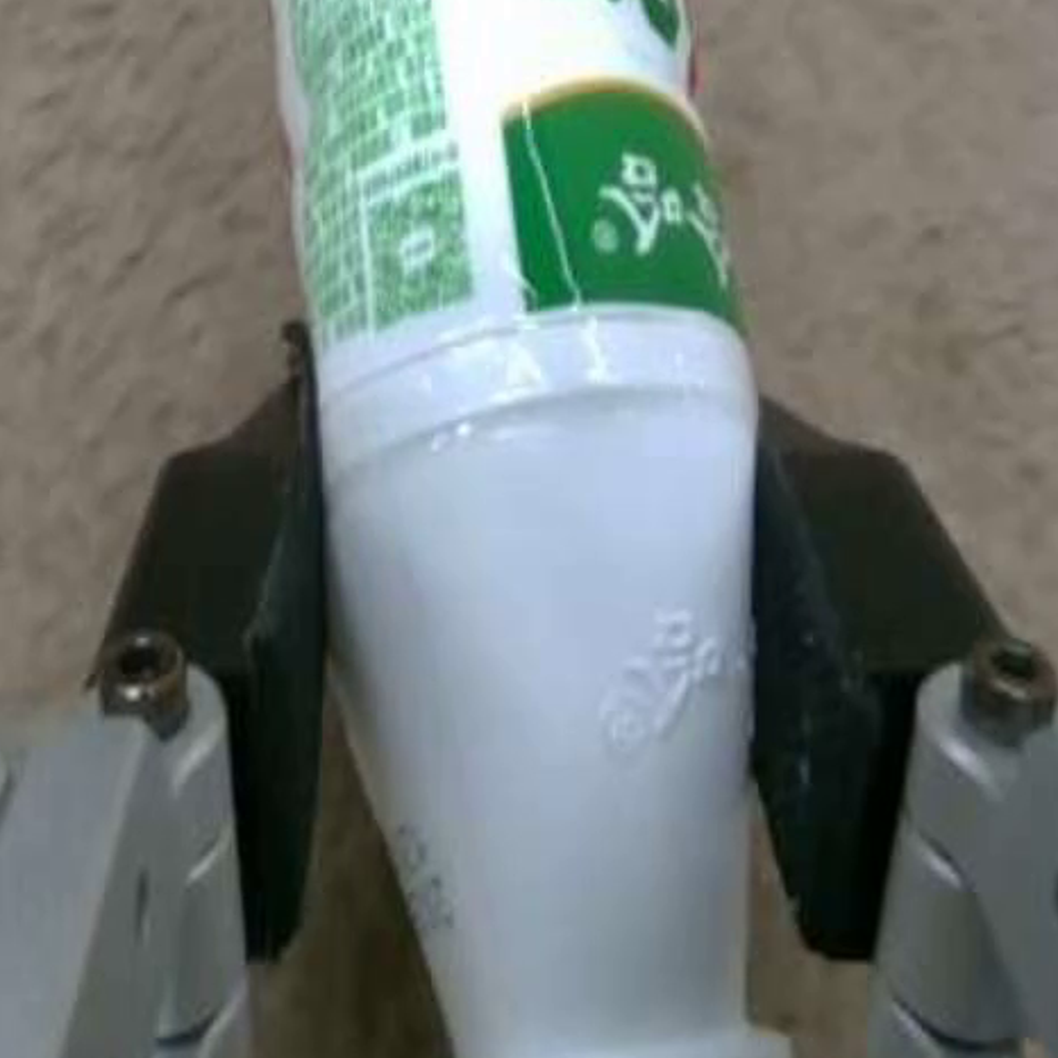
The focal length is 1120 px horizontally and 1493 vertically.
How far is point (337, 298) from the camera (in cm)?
11.5
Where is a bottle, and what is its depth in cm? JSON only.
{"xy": [511, 228], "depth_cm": 10.7}
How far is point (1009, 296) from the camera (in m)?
0.18
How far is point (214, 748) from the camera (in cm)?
8.6
